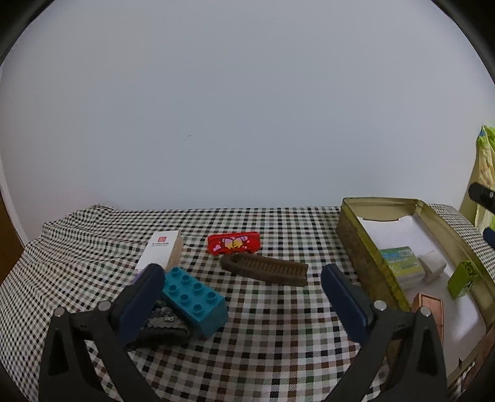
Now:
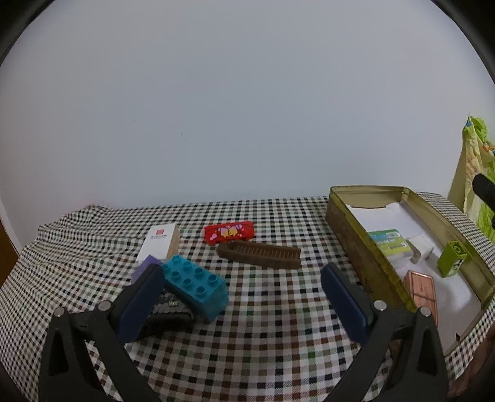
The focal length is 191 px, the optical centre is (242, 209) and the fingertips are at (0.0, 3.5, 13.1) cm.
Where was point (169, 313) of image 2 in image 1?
[164, 328]
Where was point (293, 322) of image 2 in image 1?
[294, 344]
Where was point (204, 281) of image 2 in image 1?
[202, 298]
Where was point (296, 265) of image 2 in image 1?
[302, 282]
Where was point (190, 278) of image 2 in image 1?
[188, 294]
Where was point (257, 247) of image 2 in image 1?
[262, 261]
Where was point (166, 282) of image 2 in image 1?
[163, 295]
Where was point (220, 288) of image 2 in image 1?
[219, 307]
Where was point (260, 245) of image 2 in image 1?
[266, 259]
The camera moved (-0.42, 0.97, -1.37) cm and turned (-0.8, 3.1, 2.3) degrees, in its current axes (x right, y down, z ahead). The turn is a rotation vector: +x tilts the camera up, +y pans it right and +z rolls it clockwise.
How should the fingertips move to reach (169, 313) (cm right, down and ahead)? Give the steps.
Match in image 1: (164, 328)
Lens distortion: too large to triangulate
Depth ≈ 13.4 cm
Right of the camera ≈ -6.2 cm
Down from the camera ≈ 8.7 cm
From the fingertips = (right, down, depth) − fingertips = (-6.2, 8.7, 13.4) − (0.0, 3.5, 13.1) = (-6.2, 5.2, 0.3) cm
Is that point where the fingertips would close? no
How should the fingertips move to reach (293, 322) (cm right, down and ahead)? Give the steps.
Match in image 1: (294, 344)
Lens distortion: too large to triangulate
Depth ≈ 14.7 cm
Right of the camera ≈ 4.6 cm
Down from the camera ≈ 10.3 cm
From the fingertips = (right, down, depth) − fingertips = (4.6, 10.3, 14.7) − (0.0, 3.5, 13.1) = (4.6, 6.8, 1.6) cm
Is that point where the fingertips would close? no
